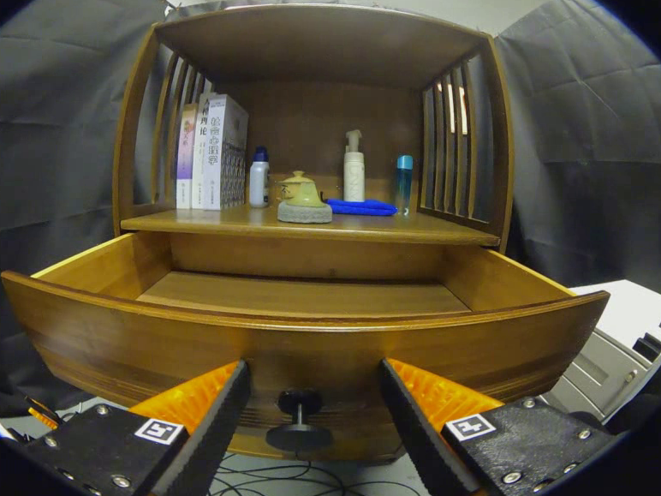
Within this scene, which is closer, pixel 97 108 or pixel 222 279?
pixel 222 279

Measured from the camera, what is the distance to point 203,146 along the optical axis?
0.447 meters

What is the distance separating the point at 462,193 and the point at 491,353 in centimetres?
39.2

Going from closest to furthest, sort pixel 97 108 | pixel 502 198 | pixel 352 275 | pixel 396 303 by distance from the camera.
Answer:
pixel 502 198, pixel 396 303, pixel 352 275, pixel 97 108

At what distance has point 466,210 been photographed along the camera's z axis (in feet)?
1.441

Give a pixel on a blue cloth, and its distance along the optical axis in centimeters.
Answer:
[360, 206], 50.7 centimeters

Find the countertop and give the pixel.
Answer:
(199, 223)

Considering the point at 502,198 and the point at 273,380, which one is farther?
the point at 502,198

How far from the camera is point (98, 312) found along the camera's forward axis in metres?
0.126

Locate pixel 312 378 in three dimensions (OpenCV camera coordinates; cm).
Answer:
(-0.9, 8.4, 14.3)

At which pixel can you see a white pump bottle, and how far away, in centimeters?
[354, 168], 56.1 centimeters

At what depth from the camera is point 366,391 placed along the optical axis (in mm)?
148

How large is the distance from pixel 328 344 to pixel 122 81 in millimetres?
1266

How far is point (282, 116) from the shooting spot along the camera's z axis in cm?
59.7

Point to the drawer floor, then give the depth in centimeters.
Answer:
(302, 294), 44.2 centimeters

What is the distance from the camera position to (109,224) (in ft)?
2.477

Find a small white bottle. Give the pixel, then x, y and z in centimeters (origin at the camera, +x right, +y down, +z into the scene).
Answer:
(259, 179), at (-13.7, -15.4, 52.2)

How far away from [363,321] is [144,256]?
37.1 cm

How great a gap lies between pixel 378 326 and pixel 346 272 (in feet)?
1.222

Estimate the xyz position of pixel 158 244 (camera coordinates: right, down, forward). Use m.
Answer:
(-0.290, -0.006, 0.413)

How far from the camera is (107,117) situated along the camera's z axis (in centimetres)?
66.7

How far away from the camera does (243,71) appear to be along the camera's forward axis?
0.495 m

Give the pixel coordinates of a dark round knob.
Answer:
[299, 418]
